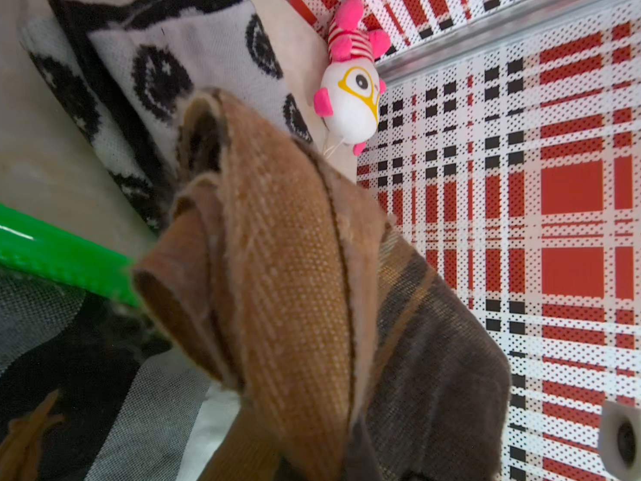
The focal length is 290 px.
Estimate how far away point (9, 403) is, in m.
0.185
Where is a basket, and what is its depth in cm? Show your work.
Pixel: (17, 237)
Opposite edges: (13, 268), (29, 215)
Size in the image = sqrt((29 - 13)^2 + (268 - 215)^2) = 55 px
Real size ≈ 2.8 cm
Depth = focal length * real size / size in the image = 290 * 2.8 / 55 = 14.8 cm
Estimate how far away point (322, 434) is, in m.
0.062
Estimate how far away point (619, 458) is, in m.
0.140
